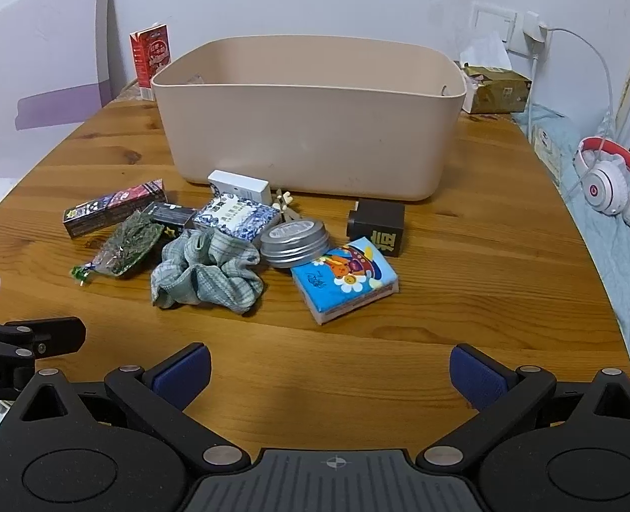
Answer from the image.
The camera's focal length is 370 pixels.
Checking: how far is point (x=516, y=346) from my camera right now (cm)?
24.0 centimeters
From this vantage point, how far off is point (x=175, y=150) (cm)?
34.4 centimeters
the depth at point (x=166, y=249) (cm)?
28.2 centimeters
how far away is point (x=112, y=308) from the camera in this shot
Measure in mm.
265 millimeters
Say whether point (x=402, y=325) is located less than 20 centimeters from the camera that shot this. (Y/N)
N
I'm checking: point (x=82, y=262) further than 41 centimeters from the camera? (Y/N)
N
